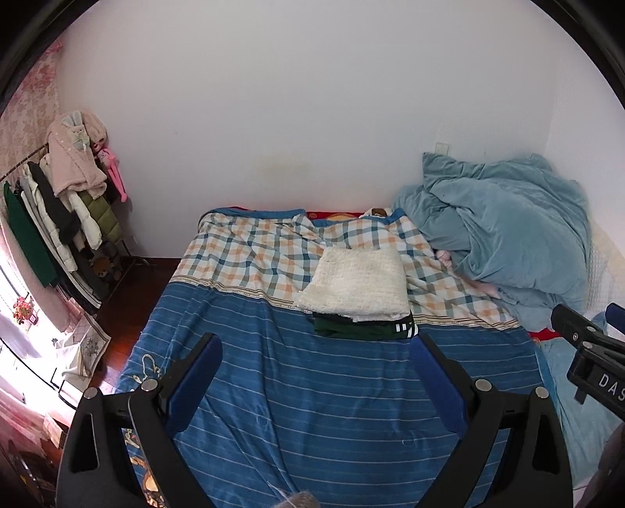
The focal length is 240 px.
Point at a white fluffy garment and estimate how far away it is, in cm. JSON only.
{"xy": [361, 284], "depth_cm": 76.8}
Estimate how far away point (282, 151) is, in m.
1.10
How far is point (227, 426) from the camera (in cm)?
51.1
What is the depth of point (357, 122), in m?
0.96
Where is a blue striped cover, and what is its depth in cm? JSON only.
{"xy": [335, 419], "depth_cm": 54.2}
